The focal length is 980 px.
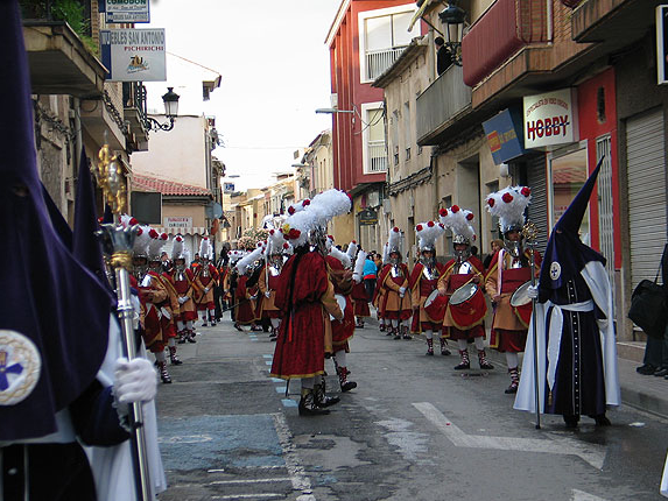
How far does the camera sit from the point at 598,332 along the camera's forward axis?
897 centimetres

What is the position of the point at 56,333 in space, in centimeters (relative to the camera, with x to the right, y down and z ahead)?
(-82, 25, 291)

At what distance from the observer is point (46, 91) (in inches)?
604

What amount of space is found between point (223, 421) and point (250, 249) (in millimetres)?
20802

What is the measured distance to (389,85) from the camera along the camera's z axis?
1495 inches

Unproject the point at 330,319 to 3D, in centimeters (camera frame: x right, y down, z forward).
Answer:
(-4, 75, 1066)

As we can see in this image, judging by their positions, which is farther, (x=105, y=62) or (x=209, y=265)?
(x=209, y=265)

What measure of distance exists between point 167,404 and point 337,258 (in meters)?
2.58

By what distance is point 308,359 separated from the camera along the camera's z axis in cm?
999

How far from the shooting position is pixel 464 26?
85.5 feet

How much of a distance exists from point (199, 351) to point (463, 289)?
7.08 m

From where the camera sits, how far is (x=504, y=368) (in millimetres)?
14229

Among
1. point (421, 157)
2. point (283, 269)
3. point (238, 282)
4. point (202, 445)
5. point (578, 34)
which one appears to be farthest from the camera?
point (421, 157)

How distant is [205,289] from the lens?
26.1 m

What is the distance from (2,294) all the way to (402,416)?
7279 millimetres

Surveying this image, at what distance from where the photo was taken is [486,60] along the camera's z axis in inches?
790

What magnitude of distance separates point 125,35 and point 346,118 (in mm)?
29470

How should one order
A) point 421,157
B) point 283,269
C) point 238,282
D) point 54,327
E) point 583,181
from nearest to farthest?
1. point 54,327
2. point 283,269
3. point 583,181
4. point 238,282
5. point 421,157

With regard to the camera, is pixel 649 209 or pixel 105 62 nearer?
pixel 649 209

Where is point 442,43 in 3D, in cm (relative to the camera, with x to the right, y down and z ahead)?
(292, -558, 2648)

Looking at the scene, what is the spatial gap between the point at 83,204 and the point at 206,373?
10.9m

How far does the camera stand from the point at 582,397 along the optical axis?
28.8ft

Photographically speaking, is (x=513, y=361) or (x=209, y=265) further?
(x=209, y=265)
